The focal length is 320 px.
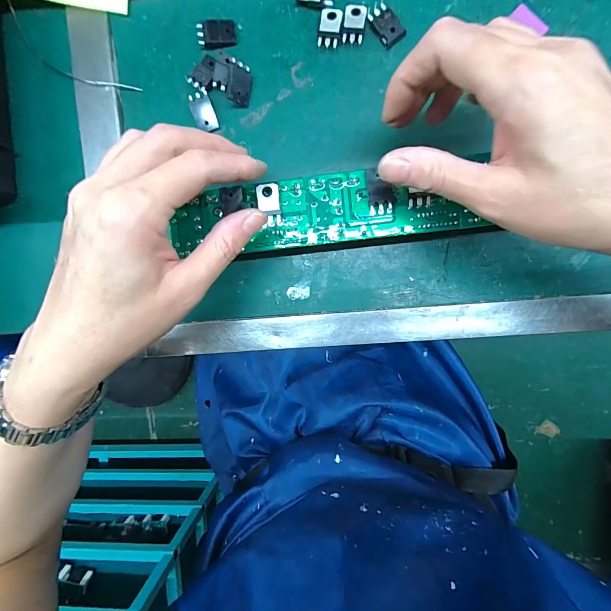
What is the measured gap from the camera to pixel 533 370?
0.957 m

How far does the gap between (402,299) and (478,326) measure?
0.180ft

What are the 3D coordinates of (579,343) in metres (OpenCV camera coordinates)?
(0.811, 0.113, 0.935)

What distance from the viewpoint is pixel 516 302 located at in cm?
22.0

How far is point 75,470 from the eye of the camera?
235 millimetres

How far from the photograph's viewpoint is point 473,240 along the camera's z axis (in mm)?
225

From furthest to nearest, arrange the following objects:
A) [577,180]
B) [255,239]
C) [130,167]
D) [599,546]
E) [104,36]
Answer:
[599,546], [104,36], [255,239], [130,167], [577,180]

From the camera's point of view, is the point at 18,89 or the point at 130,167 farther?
the point at 18,89

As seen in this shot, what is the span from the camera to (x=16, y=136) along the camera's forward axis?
24.5 cm

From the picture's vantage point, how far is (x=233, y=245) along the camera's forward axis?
6.68 inches

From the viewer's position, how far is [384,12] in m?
0.215

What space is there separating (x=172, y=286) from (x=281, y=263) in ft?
0.327

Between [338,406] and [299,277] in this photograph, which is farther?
[338,406]

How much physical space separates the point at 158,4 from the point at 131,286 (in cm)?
22.9

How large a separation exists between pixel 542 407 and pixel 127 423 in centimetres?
135.0

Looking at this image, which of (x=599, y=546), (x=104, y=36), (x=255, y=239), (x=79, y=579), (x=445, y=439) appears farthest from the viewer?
(x=599, y=546)

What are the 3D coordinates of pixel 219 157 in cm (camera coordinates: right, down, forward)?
(-4.2, -7.2, 15.4)

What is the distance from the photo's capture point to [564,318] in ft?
0.710

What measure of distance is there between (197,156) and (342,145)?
12.0cm

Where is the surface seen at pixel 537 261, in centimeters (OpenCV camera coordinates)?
(16.2, -3.0, 22.0)

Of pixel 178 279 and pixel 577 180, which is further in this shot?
pixel 178 279

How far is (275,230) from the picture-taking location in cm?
21.0

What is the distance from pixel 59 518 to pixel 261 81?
36.7cm
